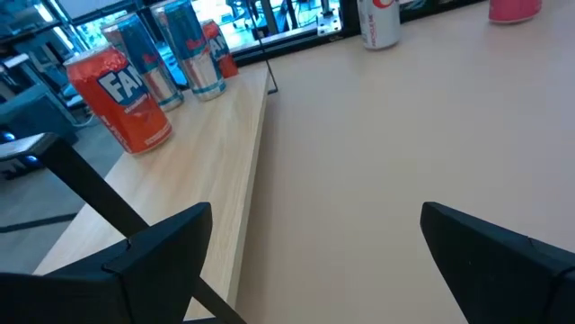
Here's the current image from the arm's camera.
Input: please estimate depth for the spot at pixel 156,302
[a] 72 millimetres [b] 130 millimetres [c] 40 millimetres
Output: [a]
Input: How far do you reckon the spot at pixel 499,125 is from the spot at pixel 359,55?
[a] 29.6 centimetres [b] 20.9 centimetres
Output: [a]
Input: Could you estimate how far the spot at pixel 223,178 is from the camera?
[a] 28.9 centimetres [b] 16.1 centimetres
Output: [a]
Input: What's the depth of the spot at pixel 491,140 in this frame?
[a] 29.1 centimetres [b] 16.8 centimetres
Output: [a]
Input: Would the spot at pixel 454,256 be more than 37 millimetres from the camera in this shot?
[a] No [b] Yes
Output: [b]
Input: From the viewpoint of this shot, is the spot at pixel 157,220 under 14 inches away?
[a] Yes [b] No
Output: [a]
